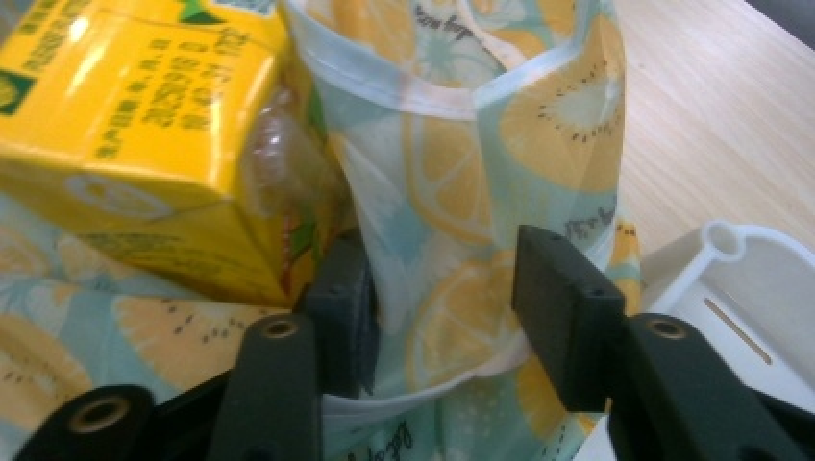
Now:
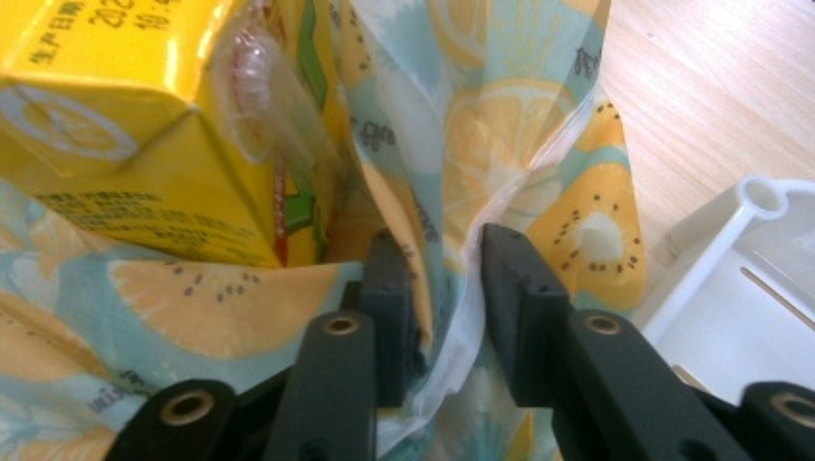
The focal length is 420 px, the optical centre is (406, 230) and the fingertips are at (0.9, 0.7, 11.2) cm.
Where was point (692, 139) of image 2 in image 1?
[672, 172]
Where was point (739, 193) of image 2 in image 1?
[702, 234]
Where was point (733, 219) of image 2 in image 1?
[696, 258]
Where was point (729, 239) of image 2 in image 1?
[694, 274]
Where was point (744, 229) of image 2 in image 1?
[707, 267]
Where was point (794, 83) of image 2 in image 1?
[772, 121]
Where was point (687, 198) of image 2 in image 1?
[661, 230]
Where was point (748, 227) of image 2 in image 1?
[710, 266]
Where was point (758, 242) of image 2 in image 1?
[721, 277]
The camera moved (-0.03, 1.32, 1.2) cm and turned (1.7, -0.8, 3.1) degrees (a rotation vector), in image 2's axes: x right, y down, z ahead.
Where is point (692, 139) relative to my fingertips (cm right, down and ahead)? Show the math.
Match in image 1: (672, 172)
Lens distortion: small
With the camera's turn undone = (672, 172) rotated by (-1.7, 0.8, -3.1) degrees = (676, 170)
Shift in y = 170 − 139 = 31 px
Pixels from centre = 170 − 230 = -60 px
Depth = (focal length × move down − pixels from centre × move ahead) ÷ shift = (420 × 1.32 − (-60) × 1.2) ÷ 31 = (554.4 − (-72)) ÷ 31 = 626.4 ÷ 31 = 20.2 cm
Right of the camera = (x − centre x) × depth ÷ focal length = (692 − 406) × 20.2 ÷ 420 = 13.8 cm
Down from the camera = (y − centre y) × depth ÷ focal length = (139 − 230) × 20.2 ÷ 420 = -4.4 cm
From the fingertips = (right, down, depth) − fingertips = (13.8, -4.4, 20.2) − (0.9, 0.7, 11.2) = (12.9, -5.1, 9.0) cm
Is that point where the fingertips would close? no
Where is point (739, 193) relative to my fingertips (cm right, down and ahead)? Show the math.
Match in image 1: (702, 234)
Lens distortion: small
With the camera's turn undone = (702, 234) rotated by (-1.7, 0.8, -3.1) degrees = (711, 230)
Shift in y = 230 − 193 = 37 px
Pixels from centre = 230 − 230 = 0 px
Depth = (focal length × move down − pixels from centre × move ahead) ÷ shift = (420 × 1.32 − 0 × 1.2) ÷ 37 = (554.4 − 0) ÷ 37 = 554.4 ÷ 37 = 15.0 cm
Right of the camera = (x − centre x) × depth ÷ focal length = (739 − 406) × 15.0 ÷ 420 = 11.9 cm
Down from the camera = (y − centre y) × depth ÷ focal length = (193 − 230) × 15.0 ÷ 420 = -1.3 cm
From the fingertips = (right, down, depth) − fingertips = (11.9, -1.3, 15.0) − (0.9, 0.7, 11.2) = (11.0, -2.0, 3.8) cm
Is that point where the fingertips would close? no
